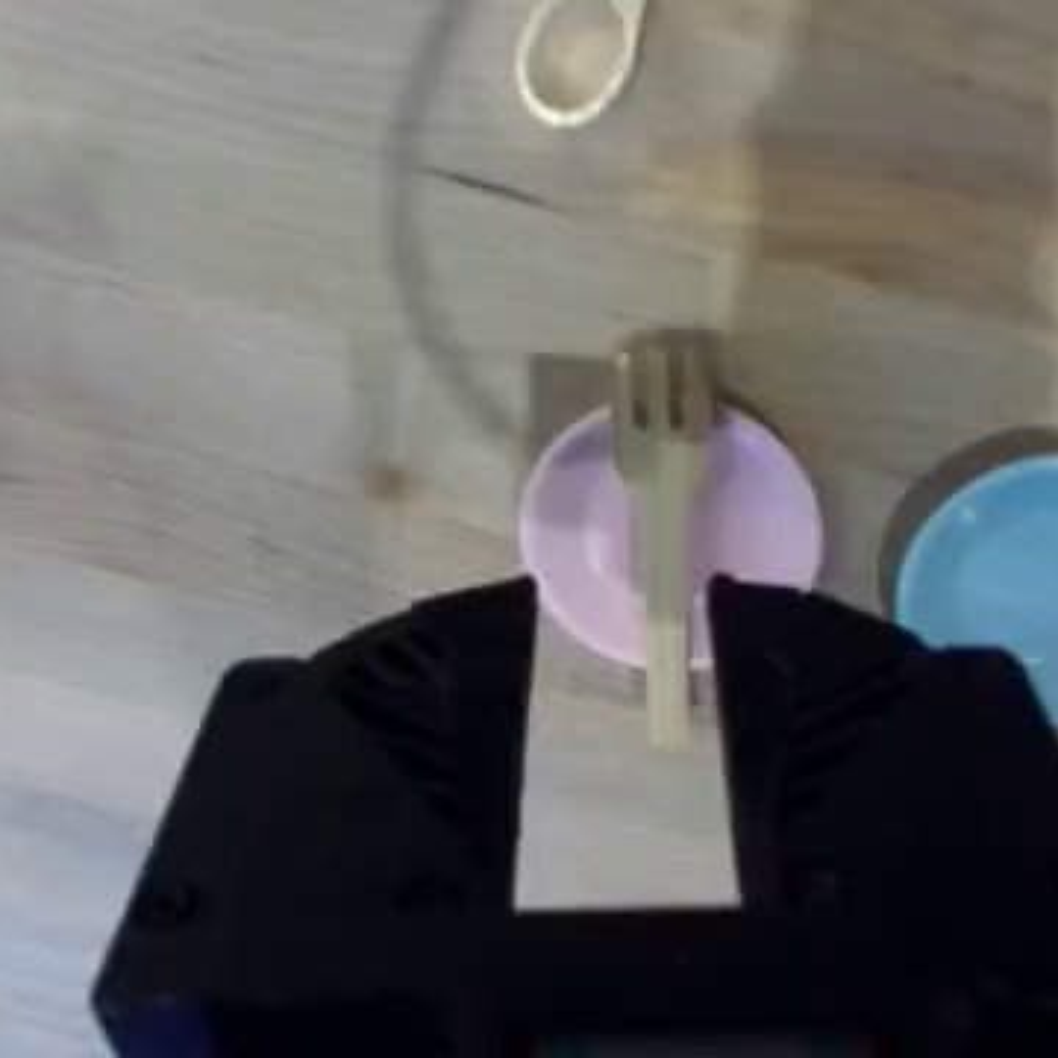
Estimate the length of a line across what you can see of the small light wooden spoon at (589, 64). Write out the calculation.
Actual size ≈ 2.8 cm
Edges: (515, 64), (636, 64)
Size in pixels = 636 - 515 = 121 px
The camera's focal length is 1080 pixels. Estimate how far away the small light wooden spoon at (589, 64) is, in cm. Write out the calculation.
Distance from the camera = focal length × actual size / size in pixels = 1080 × 2.8 / 121 = 25.0 cm
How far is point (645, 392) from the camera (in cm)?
26.6
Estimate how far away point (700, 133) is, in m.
0.248
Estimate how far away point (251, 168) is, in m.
0.264
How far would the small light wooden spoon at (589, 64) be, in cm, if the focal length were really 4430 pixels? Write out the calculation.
Distance from the camera = focal length × actual size / size in pixels = 4430 × 2.8 / 121 = 102.5 cm
